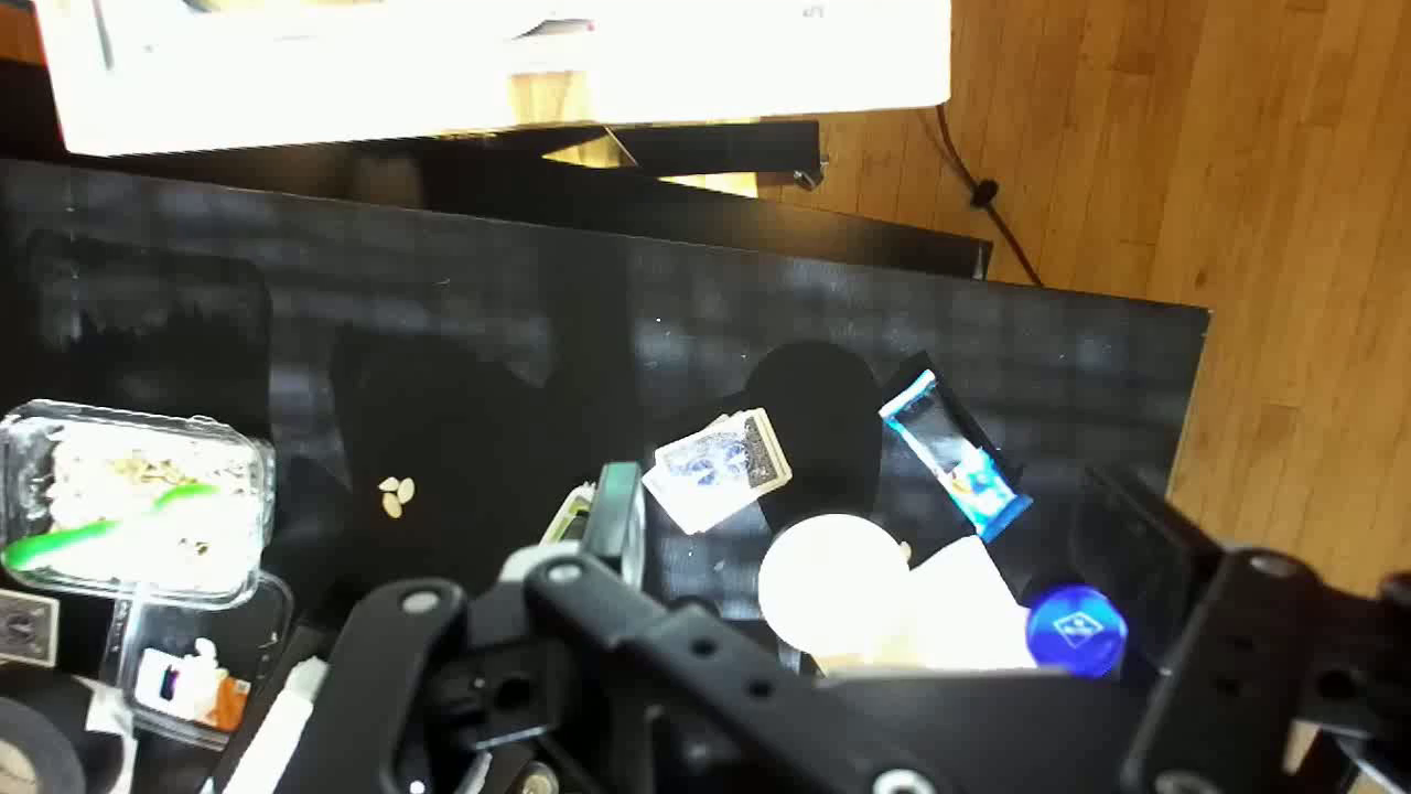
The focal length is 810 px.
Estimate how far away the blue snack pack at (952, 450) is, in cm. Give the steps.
Real size ≈ 14.1 cm
Opposite edges: (902, 390), (1011, 521)
Size in pixels = sqrt((1011 - 902)^2 + (521 - 390)^2) = 170 px
Distance = focal length * real size / size in pixels = 810 * 14.1 / 170 = 67.2 cm
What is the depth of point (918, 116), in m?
1.292
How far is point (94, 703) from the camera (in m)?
0.712
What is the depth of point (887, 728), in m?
0.080
